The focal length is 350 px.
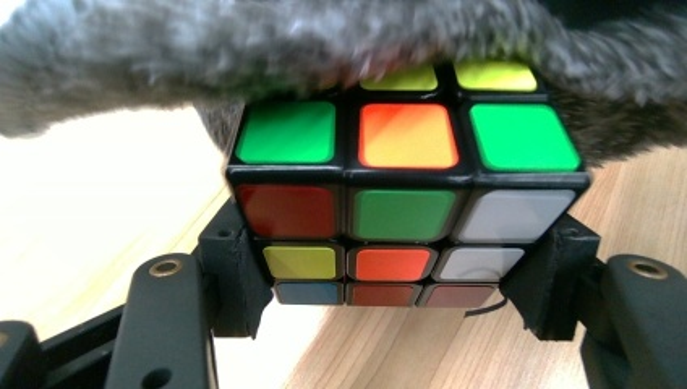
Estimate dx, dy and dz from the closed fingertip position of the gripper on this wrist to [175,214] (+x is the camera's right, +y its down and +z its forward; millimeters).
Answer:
(-97, 9, 72)

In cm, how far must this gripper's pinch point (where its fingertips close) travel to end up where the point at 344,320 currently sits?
6.7

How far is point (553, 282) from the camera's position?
0.064 meters

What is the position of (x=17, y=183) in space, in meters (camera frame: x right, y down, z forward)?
(-0.184, -0.006, 0.197)

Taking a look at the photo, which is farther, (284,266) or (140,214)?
(140,214)

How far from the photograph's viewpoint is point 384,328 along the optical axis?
0.150 meters

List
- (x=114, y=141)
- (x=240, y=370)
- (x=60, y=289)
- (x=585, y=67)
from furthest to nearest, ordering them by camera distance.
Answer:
(x=114, y=141), (x=60, y=289), (x=240, y=370), (x=585, y=67)

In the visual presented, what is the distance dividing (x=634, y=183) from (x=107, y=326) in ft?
0.771

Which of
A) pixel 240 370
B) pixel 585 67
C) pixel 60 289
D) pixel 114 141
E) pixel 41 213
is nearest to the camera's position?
pixel 585 67

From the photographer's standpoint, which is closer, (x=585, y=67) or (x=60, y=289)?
(x=585, y=67)

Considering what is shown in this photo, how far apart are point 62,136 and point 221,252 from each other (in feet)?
0.708

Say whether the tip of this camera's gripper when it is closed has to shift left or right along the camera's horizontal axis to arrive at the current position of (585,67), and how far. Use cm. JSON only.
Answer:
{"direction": "right", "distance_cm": 4.5}

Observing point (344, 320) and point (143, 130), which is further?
point (143, 130)

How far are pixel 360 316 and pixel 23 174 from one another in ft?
0.682

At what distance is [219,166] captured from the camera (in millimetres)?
200

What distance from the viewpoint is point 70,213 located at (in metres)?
0.186

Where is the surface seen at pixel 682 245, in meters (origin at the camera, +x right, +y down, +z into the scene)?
(0.162, 0.024, 0.167)

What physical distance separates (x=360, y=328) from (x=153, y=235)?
0.370ft

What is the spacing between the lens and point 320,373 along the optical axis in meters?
0.141

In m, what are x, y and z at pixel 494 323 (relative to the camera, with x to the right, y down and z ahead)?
(0.065, 0.055, 0.150)

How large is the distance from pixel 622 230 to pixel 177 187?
0.231m

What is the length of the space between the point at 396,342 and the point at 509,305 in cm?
5.3

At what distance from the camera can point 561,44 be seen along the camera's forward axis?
8.0 cm

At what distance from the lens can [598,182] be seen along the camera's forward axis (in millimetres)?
188

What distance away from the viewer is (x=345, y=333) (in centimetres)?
14.9

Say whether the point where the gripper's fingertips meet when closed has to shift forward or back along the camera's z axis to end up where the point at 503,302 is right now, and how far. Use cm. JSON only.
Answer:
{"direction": "forward", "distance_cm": 4.2}

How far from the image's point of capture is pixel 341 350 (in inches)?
5.72
